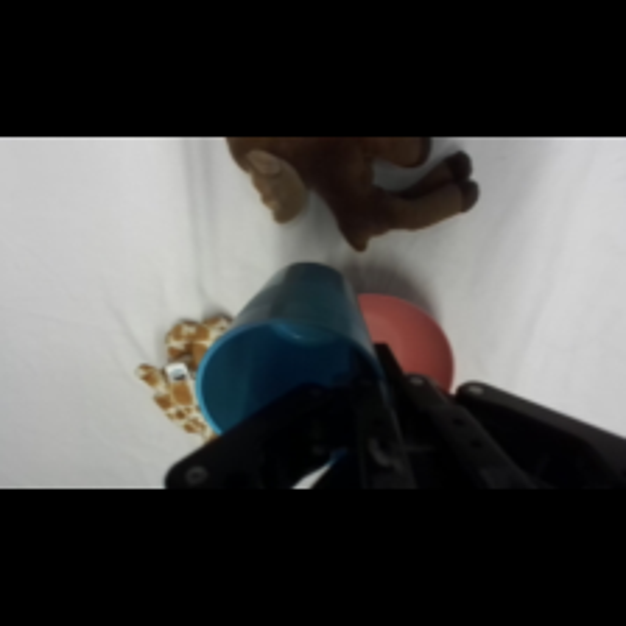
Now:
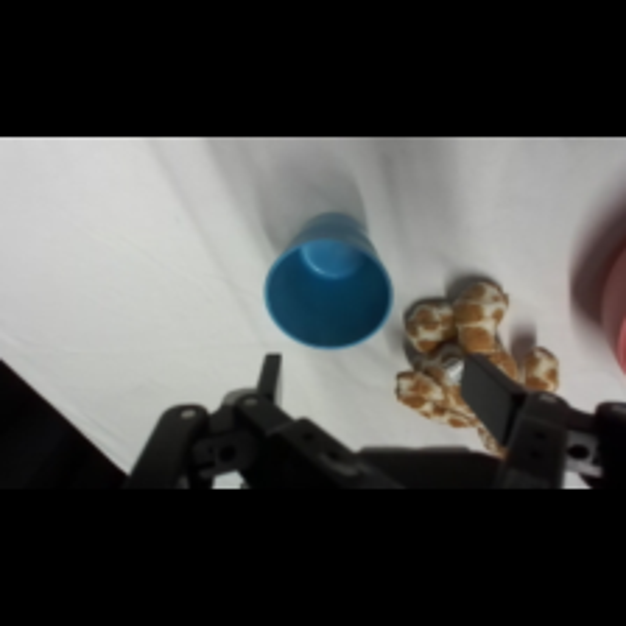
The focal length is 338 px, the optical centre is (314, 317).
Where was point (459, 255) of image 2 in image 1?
[216, 290]
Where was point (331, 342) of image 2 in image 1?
moved
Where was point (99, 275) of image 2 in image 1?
out of view
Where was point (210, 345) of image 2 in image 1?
[7, 302]
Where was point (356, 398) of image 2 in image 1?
[127, 387]
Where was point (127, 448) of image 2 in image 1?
out of view
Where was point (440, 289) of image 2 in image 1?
[201, 310]
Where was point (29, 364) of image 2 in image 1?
out of view
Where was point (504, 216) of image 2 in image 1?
[245, 272]
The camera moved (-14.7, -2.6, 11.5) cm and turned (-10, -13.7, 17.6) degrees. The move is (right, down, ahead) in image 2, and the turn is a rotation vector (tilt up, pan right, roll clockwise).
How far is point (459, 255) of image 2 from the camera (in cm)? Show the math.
Same point in image 1: (216, 290)
Lens distortion: small
Corrected for the turn = (216, 290) rotated by (10, 13.7, -17.6) degrees = (285, 251)
Disparity in x = 285 − 459 = -174 px
Pixels from centre = 285 − 314 = -29 px
Depth = (focal length × move right − pixels from centre × move ahead) / disparity = (338 × (-14.7) − (-29) × 11.5) / (-174) = (-4968.6 − (-333.5)) / (-174) = -4635.1 / (-174) = 26.6 cm
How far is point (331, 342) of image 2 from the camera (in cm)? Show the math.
Same point in image 1: it moved, so can't triangulate
Depth by eye ≈ 23.1 cm
